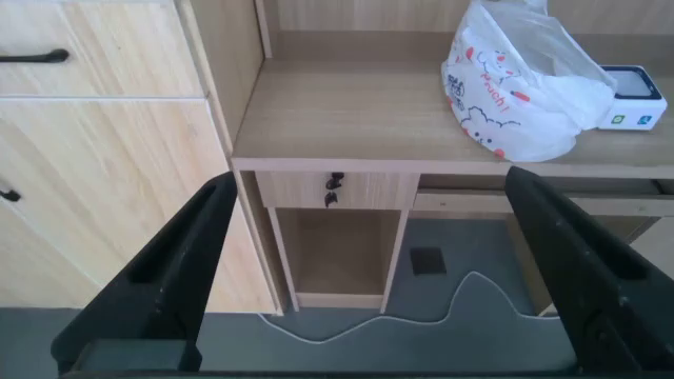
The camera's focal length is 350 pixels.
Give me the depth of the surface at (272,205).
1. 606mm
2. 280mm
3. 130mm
1
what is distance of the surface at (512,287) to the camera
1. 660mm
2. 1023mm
2
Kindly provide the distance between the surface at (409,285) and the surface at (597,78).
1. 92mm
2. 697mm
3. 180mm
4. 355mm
2
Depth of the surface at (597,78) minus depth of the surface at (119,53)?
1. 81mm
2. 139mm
2
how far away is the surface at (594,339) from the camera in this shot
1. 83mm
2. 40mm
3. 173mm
1
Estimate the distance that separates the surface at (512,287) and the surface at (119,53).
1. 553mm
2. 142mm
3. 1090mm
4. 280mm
3
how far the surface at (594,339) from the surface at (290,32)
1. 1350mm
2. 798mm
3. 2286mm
2
